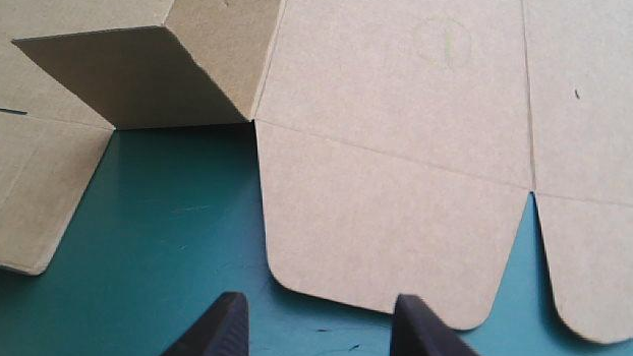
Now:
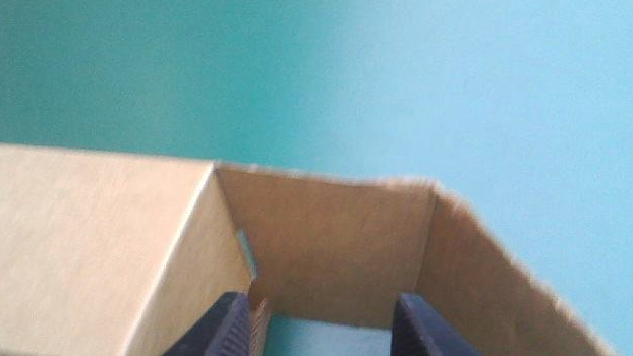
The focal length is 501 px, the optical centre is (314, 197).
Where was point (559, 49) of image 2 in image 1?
out of view
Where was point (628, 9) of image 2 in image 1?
out of view
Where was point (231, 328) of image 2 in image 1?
on the gripper
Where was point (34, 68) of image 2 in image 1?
out of view
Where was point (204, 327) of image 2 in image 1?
on the gripper
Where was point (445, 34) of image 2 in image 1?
out of view
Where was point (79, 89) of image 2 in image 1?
out of view
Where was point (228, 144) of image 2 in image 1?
out of view
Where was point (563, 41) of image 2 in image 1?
out of view
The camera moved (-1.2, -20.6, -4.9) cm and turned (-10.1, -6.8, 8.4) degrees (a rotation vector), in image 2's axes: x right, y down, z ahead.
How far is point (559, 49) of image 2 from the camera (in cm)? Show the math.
Match in image 1: out of view, so can't triangulate
Estimated depth ≈ 42.5 cm
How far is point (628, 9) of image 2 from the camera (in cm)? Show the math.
Match in image 1: out of view, so can't triangulate
Estimated depth ≈ 43.0 cm
